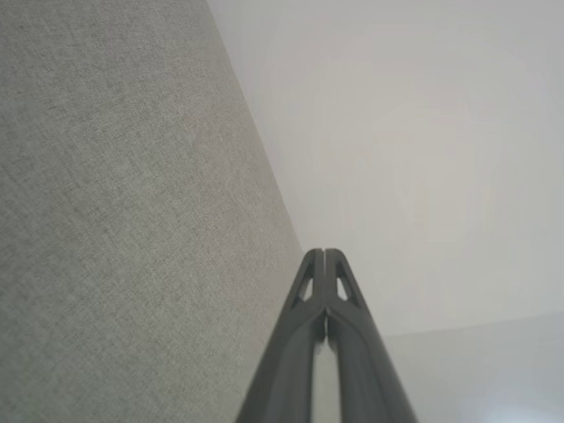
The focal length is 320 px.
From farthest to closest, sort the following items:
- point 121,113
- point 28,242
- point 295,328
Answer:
point 121,113, point 28,242, point 295,328

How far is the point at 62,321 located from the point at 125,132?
4.33 inches

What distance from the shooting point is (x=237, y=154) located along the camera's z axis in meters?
0.331

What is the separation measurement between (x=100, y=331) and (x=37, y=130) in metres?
0.100

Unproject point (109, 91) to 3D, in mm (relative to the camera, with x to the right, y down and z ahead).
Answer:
(-102, -71, 202)

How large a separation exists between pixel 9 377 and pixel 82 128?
118 millimetres

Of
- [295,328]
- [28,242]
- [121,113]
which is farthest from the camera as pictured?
[121,113]

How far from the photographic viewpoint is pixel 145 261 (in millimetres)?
201

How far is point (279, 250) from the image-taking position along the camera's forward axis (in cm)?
37.0

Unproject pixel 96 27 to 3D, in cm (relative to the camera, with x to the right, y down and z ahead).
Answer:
(-11.2, -11.1, 20.3)

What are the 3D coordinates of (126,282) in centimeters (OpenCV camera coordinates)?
(-8.4, 3.9, 18.7)

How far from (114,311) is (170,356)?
4.7cm

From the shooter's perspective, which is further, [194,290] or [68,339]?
[194,290]

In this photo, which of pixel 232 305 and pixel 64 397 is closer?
pixel 64 397

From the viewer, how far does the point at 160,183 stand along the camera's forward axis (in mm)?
224

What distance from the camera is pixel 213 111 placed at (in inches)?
12.18

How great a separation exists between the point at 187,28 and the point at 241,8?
0.230 metres

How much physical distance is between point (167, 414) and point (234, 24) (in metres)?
0.514

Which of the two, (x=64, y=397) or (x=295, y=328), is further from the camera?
(x=64, y=397)

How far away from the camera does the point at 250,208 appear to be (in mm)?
329

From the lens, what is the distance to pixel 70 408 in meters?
0.152

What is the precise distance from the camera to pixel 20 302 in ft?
0.470

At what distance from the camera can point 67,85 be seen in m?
0.177
